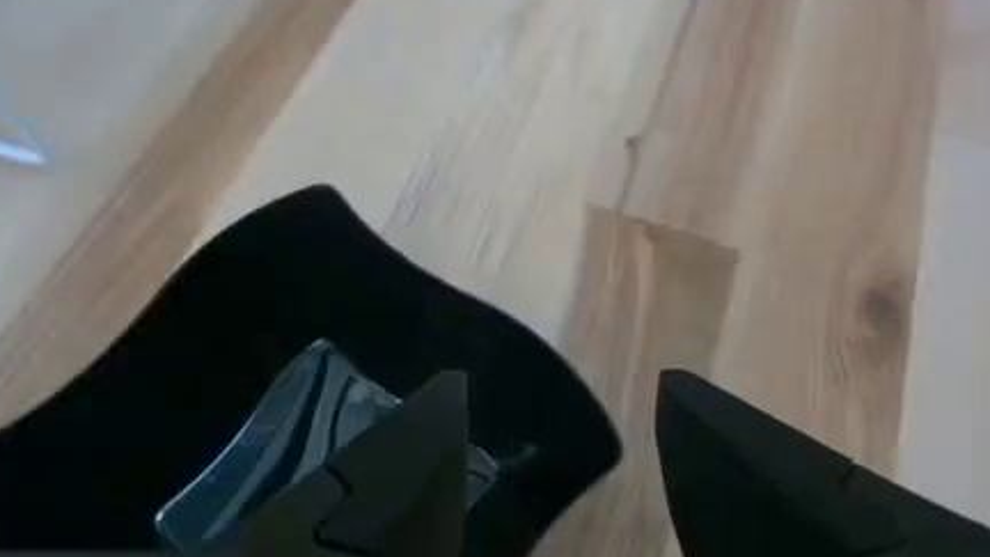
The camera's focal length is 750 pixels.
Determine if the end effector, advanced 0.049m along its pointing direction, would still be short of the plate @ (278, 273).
Yep
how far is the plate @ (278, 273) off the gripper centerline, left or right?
The lateral move that lines the hand up with the plate @ (278, 273) is 0.062m left.
